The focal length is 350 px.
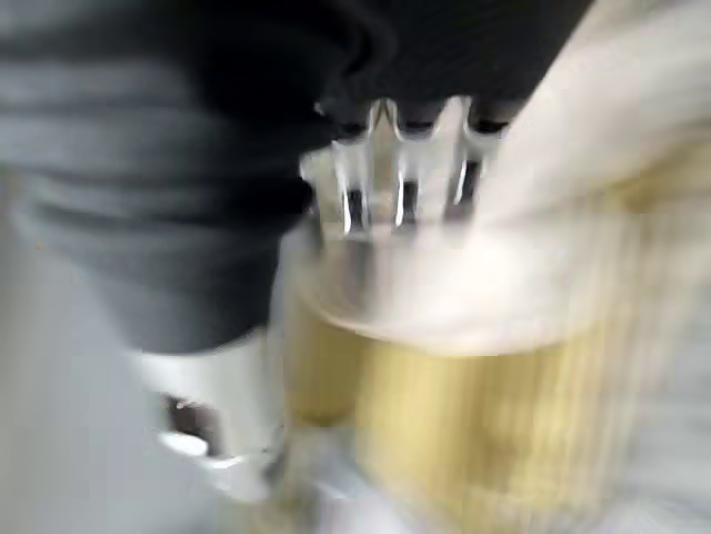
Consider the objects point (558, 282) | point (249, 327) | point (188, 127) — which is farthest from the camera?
point (558, 282)

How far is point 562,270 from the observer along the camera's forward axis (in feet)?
0.868

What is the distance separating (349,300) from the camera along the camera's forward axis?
0.301 meters

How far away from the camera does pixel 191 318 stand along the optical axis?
6.2 centimetres

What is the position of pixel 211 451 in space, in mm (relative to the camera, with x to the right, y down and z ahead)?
(-31, 40, 85)

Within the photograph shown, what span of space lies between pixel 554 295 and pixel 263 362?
0.854 ft

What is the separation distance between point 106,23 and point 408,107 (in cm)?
8.7

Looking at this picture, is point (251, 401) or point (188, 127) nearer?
point (188, 127)

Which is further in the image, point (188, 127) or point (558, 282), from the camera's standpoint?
point (558, 282)

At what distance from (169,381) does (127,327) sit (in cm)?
1.3

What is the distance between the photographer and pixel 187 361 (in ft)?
0.214

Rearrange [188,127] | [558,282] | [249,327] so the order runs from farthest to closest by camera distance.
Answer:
[558,282]
[249,327]
[188,127]

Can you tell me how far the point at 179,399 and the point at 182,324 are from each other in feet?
0.065

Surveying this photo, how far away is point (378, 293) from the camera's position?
290 mm

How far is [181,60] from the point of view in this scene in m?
0.038

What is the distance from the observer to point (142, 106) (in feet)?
0.138

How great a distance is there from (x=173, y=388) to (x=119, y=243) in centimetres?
3.2

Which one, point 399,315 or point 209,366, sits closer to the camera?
point 209,366

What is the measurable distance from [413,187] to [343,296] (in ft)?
0.485

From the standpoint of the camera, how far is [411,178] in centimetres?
16.3

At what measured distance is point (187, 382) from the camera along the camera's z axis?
0.225 ft

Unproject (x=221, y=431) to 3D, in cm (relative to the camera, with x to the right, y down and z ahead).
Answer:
(-2.7, 3.3, 8.0)

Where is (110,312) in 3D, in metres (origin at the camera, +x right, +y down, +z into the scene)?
(-0.040, 0.005, 0.062)
